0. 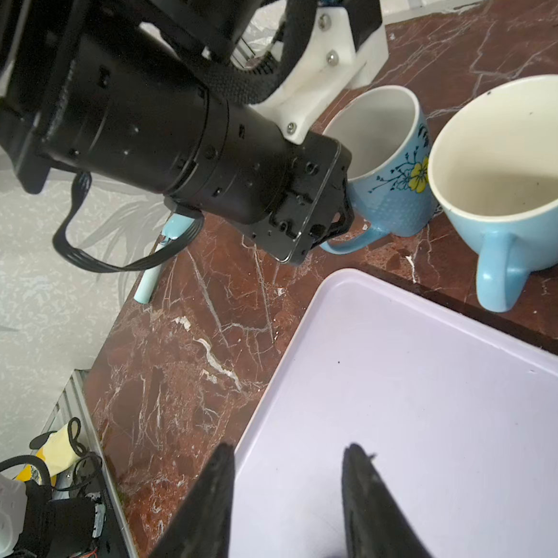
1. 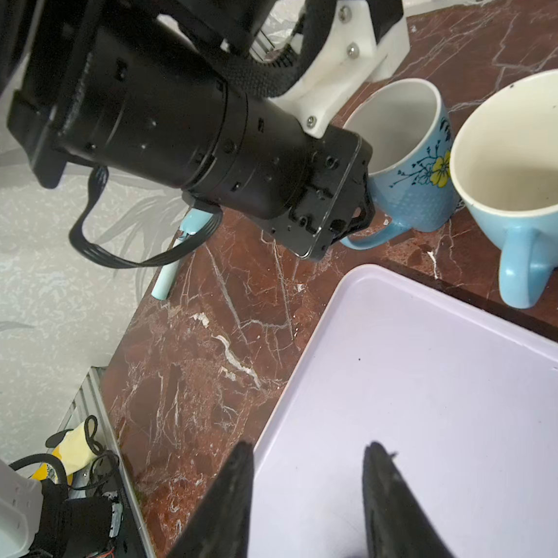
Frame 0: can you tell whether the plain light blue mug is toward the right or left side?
right
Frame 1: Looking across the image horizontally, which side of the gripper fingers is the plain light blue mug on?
right
